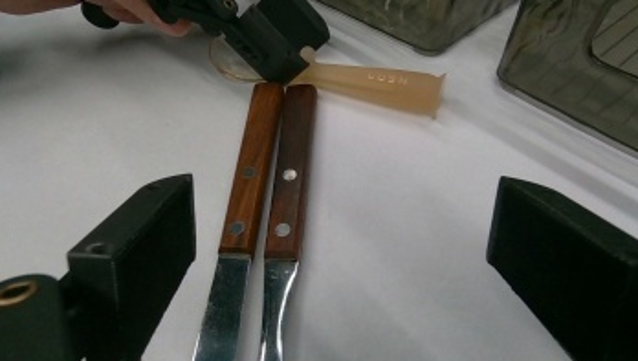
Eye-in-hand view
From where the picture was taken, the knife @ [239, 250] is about 14.8 centimetres away.
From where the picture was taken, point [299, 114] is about 18.9 centimetres away.
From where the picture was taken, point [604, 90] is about 16.7 centimetres away.
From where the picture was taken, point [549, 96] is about 18.8 centimetres away.
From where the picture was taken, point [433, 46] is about 22.2 centimetres away.
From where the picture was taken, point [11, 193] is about 18.4 centimetres away.
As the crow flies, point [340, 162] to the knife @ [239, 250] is 6.2 centimetres.
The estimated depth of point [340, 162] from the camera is 18.2 centimetres.
